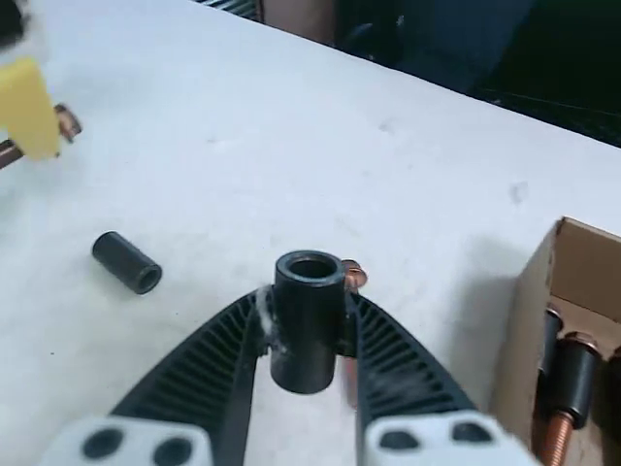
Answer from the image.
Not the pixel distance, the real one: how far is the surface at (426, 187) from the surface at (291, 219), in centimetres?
10.1
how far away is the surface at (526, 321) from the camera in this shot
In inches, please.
7.7
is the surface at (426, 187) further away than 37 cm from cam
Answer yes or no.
No.
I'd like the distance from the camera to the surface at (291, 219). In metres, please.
0.247
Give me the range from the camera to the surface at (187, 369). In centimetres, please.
9.5
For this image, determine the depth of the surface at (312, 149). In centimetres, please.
30.2
